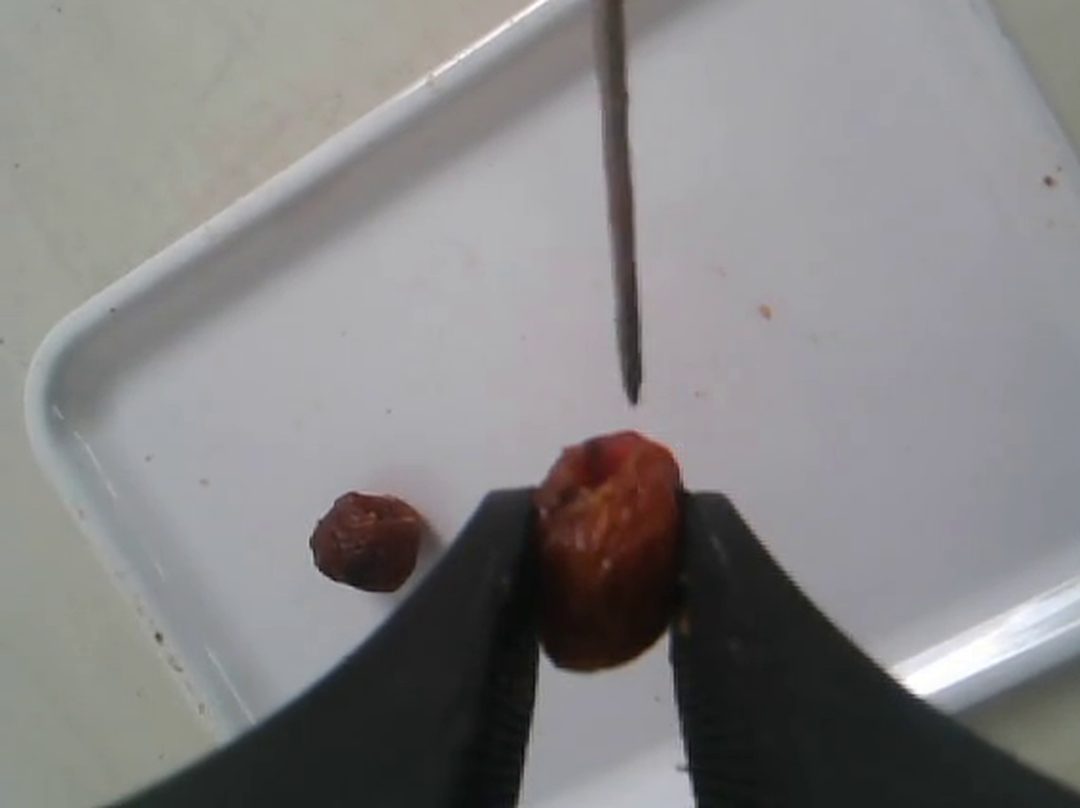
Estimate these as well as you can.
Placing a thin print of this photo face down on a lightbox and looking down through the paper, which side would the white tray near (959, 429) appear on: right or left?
left

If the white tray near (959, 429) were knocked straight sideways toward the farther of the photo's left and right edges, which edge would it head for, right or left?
left

